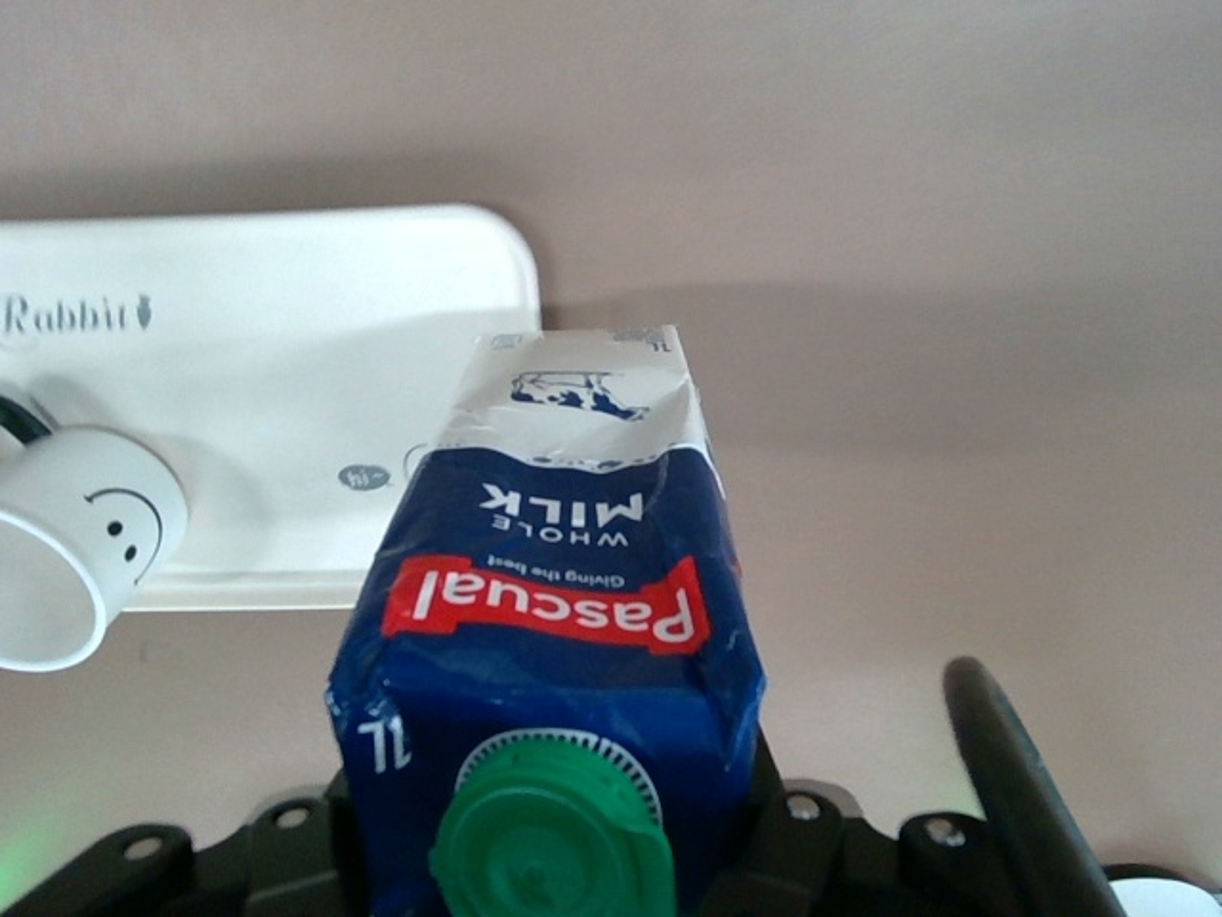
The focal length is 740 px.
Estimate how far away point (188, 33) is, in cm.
30.4
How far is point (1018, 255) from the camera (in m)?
0.340
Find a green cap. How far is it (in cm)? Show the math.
Pixel: (556, 839)
Opposite edges: (440, 825), (661, 825)
Size in pixels = 661 - 440 = 221 px
True size ≈ 3.3 cm
Distance = focal length * true size / size in pixels = 740 * 3.3 / 221 = 11.0 cm
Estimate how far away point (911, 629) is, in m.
0.447
